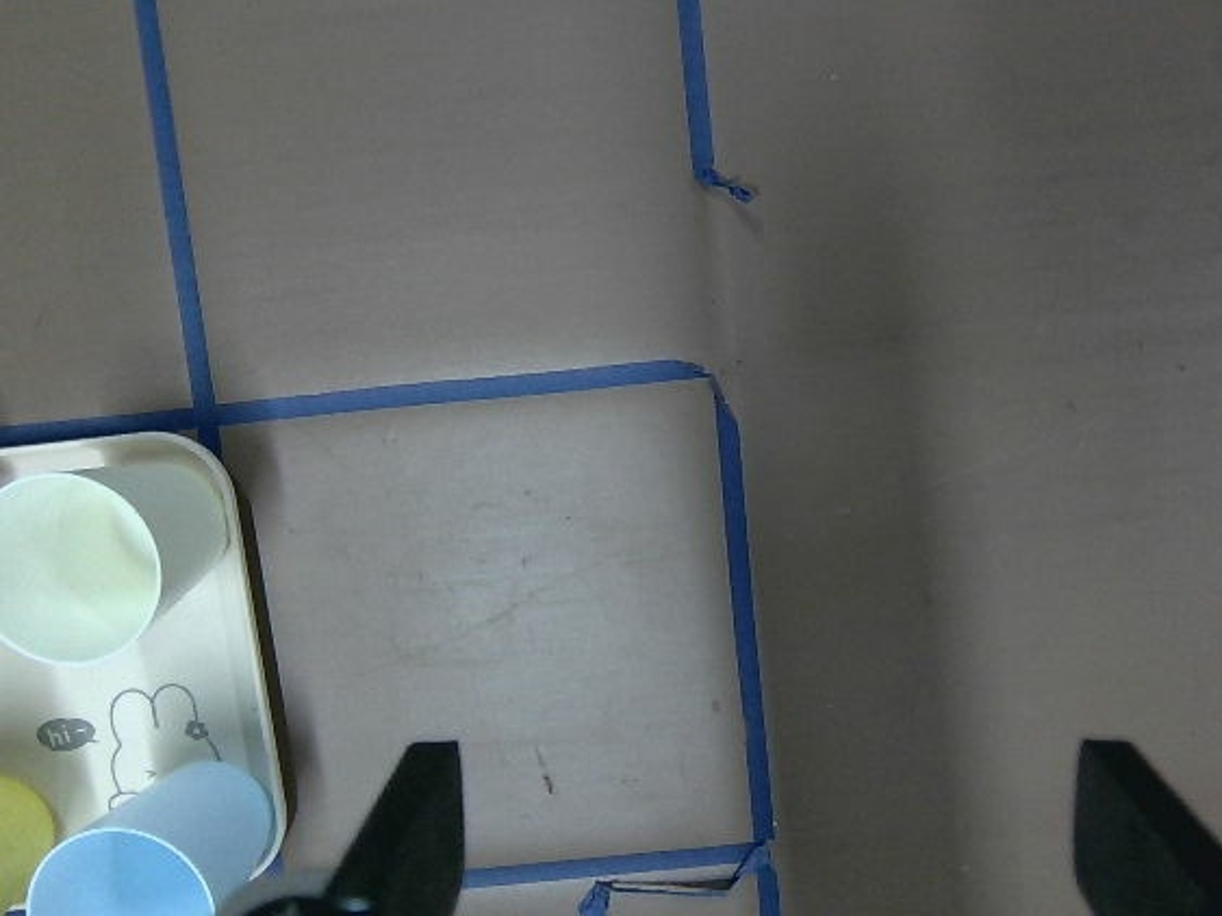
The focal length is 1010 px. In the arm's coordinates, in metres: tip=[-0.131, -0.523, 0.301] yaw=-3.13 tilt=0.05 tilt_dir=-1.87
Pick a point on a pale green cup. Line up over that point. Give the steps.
Pale green cup: at (77, 565)
Spot straight below the gripper: (722, 476)
Offset right in the picture ≈ -0.298 m
Offset up in the picture ≈ -0.034 m
Picture right, in the arm's axes = (cos(yaw), sin(yaw)) = (cos(-3.13), sin(-3.13)) = (-1.000, -0.012)
Picture up, in the arm's axes = (-sin(yaw), cos(yaw)) = (0.012, -1.000)
Move = offset right × picture right + offset up × picture up = -0.298 × (-1.000, -0.012) + (-0.034) × (0.012, -1.000) = (0.298, 0.038) m
Goal = tip + move = (-0.131, -0.523) + (0.298, 0.038) = (0.167, -0.485) m
Length of the move = √(0.298² + 0.038²) = 0.300 m
Already lined up (within 0.02 m)? 0.300 ≥ 0.02, so no
